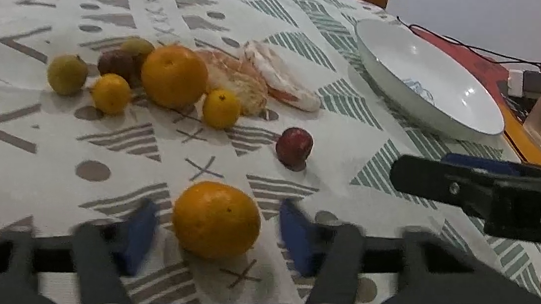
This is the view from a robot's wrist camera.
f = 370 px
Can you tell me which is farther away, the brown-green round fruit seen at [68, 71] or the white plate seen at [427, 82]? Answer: The white plate.
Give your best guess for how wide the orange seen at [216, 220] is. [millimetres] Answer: The orange seen at [216, 220]: about 38 millimetres.
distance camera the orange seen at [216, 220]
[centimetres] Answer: Around 14.6 centimetres.
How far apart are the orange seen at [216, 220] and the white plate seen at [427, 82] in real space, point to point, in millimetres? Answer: approx 376 millimetres
